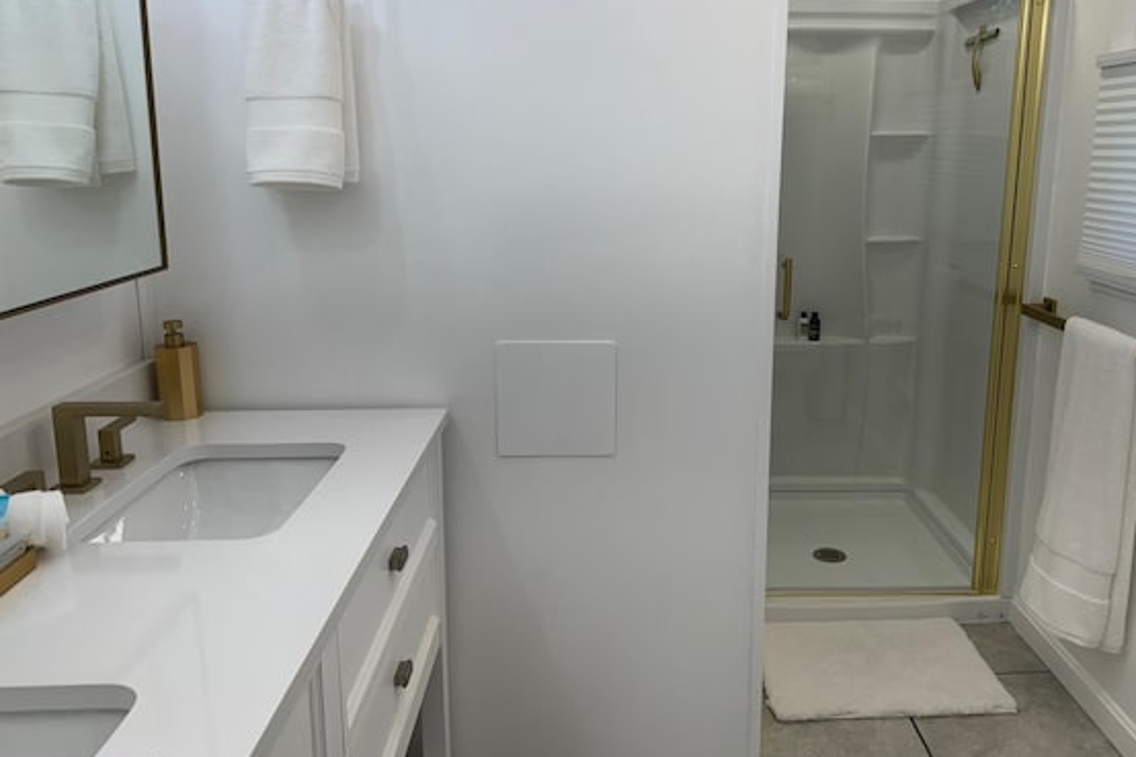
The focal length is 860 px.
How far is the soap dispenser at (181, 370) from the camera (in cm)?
161.8
